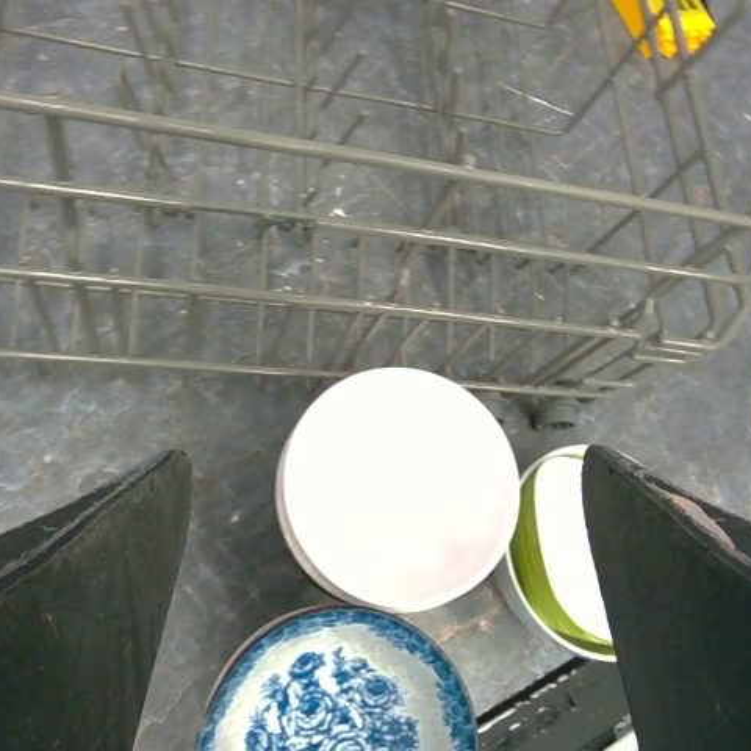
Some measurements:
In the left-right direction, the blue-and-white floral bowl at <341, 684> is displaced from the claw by 22 mm to the left.
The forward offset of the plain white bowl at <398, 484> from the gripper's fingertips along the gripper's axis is 80 mm.
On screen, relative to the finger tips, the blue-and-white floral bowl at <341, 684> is lower.
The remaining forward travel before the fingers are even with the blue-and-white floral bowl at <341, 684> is 12 mm.
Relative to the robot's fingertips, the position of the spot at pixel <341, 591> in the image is lower.
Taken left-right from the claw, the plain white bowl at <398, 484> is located 5 mm to the right.
